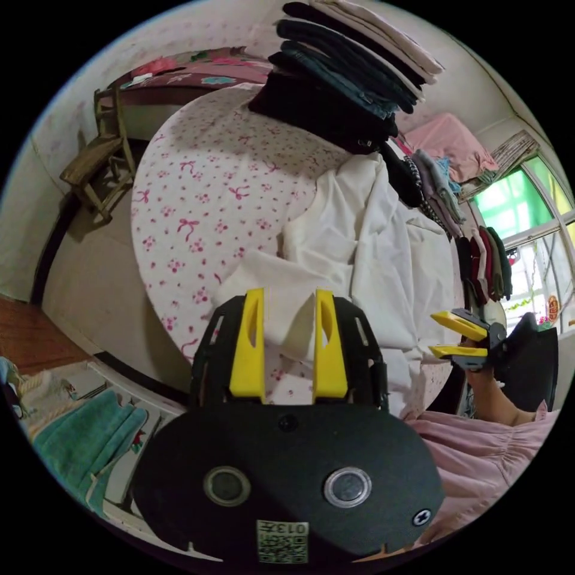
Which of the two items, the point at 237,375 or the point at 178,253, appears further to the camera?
the point at 178,253

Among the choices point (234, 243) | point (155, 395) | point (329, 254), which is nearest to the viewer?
point (234, 243)

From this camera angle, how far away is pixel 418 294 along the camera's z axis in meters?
0.34

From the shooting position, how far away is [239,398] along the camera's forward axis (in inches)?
2.37

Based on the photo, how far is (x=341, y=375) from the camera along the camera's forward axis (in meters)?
0.07

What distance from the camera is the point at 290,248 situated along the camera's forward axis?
0.22 metres

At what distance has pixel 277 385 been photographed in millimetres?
190

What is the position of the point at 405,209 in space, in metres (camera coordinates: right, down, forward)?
(0.363, -0.256, 0.414)

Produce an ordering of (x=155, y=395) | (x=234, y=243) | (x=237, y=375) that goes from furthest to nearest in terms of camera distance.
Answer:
(x=155, y=395), (x=234, y=243), (x=237, y=375)

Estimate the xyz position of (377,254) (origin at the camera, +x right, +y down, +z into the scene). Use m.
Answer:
(0.171, -0.072, 0.295)

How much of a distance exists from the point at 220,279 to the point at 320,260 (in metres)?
0.14

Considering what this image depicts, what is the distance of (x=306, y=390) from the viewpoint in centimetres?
20.2

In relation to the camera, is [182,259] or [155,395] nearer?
[182,259]

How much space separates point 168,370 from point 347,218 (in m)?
1.07

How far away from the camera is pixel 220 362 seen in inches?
2.78

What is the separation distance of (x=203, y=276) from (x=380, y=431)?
0.20 metres

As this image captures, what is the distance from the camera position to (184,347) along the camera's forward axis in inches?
6.29

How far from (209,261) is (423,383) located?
53.6 centimetres

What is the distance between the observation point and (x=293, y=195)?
25.0 cm

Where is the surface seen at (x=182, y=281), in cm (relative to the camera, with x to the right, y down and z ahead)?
(-12.1, -1.3, 17.1)

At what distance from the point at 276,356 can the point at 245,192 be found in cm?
23.0

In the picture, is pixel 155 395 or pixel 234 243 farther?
pixel 155 395

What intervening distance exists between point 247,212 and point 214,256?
7.9 centimetres
